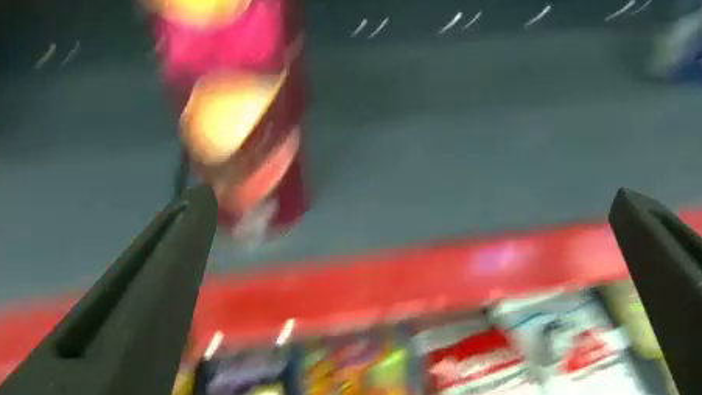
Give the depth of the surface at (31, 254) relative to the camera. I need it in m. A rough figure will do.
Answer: Depth: 0.30 m.
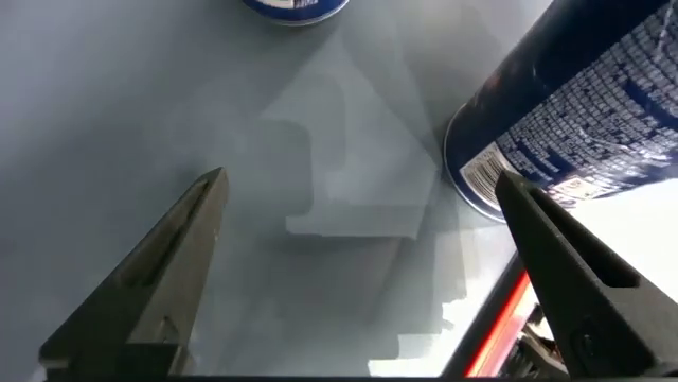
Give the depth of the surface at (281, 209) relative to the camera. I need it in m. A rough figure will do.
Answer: Depth: 0.16 m.
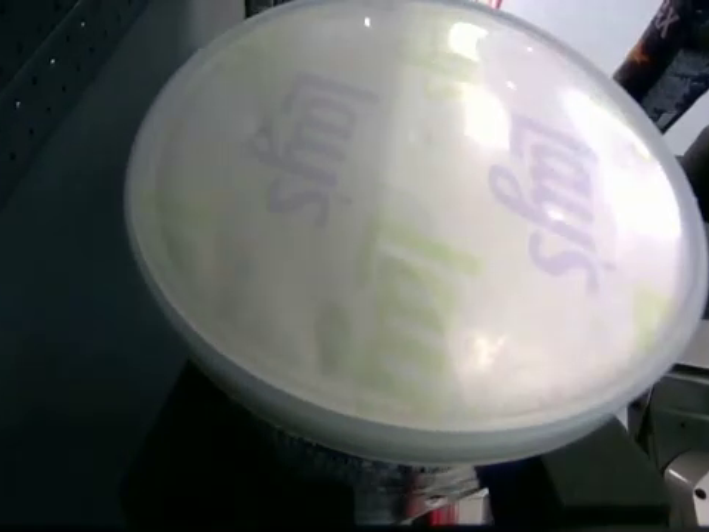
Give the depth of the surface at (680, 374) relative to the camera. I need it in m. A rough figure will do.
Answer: Depth: 0.43 m.
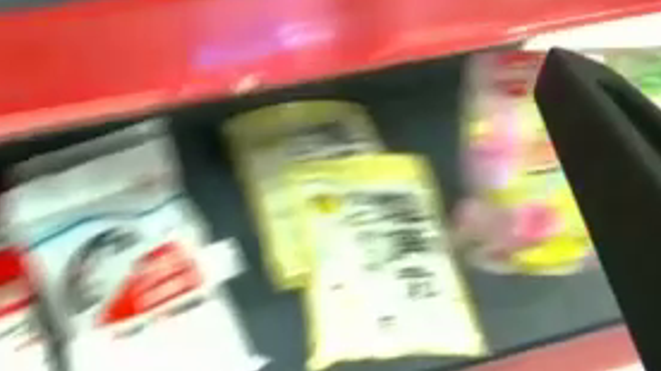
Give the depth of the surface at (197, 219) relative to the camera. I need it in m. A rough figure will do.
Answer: Depth: 0.69 m.
